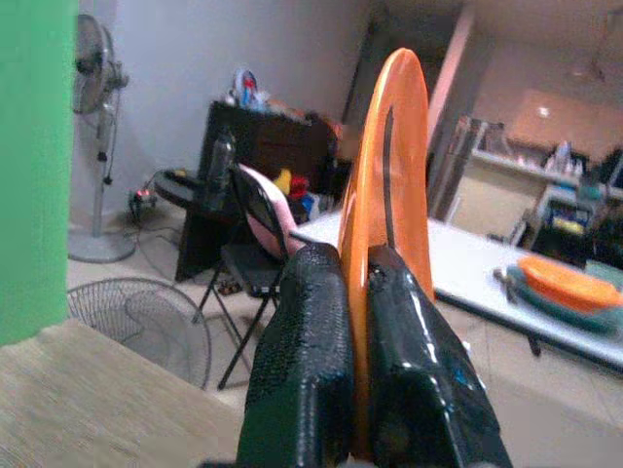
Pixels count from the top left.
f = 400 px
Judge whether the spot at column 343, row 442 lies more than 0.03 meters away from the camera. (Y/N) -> Y
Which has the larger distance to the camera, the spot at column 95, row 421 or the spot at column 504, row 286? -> the spot at column 504, row 286
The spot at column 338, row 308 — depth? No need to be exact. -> 0.07 meters
